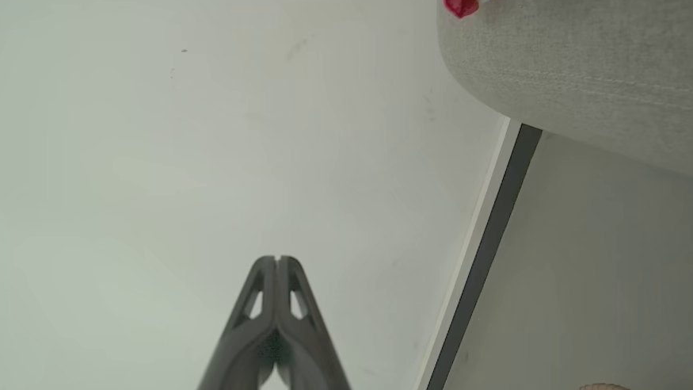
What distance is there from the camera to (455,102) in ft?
2.194

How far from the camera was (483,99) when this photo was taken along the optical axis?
38.8 centimetres

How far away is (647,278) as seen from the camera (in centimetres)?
52.5

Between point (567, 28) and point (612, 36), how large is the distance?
0.031m

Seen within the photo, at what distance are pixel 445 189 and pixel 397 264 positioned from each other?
16.2 centimetres

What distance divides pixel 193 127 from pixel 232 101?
7.4cm

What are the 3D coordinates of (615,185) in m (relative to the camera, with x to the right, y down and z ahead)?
(0.365, -0.011, 0.590)

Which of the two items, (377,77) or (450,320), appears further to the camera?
(450,320)

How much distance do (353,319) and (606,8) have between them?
667 mm

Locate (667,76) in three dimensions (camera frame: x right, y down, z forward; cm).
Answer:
(13.4, -4.9, 18.7)

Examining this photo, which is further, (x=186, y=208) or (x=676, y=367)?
(x=186, y=208)

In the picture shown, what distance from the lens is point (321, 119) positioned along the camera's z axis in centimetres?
63.1

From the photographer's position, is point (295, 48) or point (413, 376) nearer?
point (295, 48)

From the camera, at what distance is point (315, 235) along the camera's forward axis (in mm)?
695

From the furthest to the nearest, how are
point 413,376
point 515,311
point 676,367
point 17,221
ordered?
point 413,376, point 515,311, point 17,221, point 676,367

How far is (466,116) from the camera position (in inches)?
26.80

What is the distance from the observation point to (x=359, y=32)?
0.602 meters

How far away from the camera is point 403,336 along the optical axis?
0.812m

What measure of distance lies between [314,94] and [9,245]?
1.930 feet

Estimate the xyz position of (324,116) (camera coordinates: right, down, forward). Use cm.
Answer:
(-3.8, -12.4, 63.0)

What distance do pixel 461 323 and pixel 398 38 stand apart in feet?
1.846

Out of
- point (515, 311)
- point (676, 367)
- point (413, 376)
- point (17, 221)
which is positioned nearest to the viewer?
point (676, 367)

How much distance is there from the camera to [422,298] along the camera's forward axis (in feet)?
2.581
